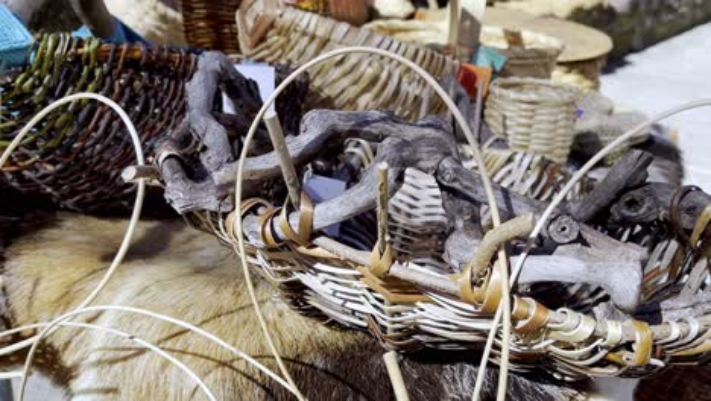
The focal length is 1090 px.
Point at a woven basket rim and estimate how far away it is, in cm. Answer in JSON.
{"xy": [534, 90], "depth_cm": 188.9}
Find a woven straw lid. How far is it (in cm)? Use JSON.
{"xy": [556, 29], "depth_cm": 262.4}
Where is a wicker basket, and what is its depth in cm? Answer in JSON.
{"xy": [534, 116], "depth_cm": 184.3}
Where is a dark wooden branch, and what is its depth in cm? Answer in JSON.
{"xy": [366, 186], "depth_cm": 108.5}
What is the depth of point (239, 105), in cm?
136.0
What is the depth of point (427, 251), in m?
1.335
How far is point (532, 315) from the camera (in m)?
1.034
